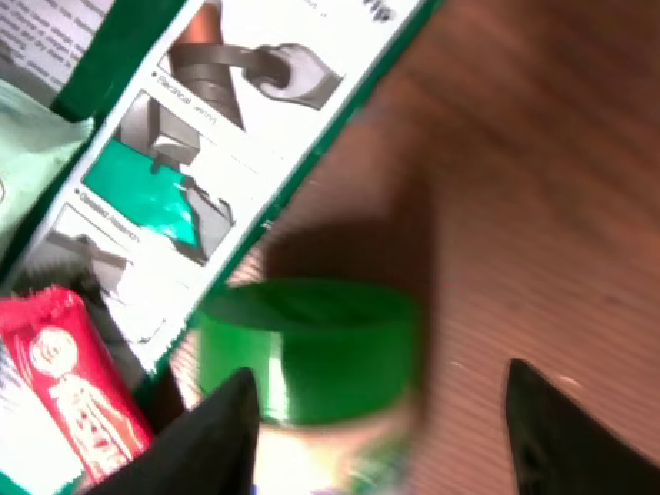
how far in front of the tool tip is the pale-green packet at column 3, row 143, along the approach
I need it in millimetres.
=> Around 65 mm forward.
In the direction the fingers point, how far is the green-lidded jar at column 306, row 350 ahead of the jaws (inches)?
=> 1.0 in from the fingertips.
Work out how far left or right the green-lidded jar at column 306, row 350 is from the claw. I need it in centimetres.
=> Probably 1.7 cm to the left.
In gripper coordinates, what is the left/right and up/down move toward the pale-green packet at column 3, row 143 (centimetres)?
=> The in-plane displacement from the gripper axis to the pale-green packet at column 3, row 143 amounts to 11.2 cm to the left and 3.9 cm up.
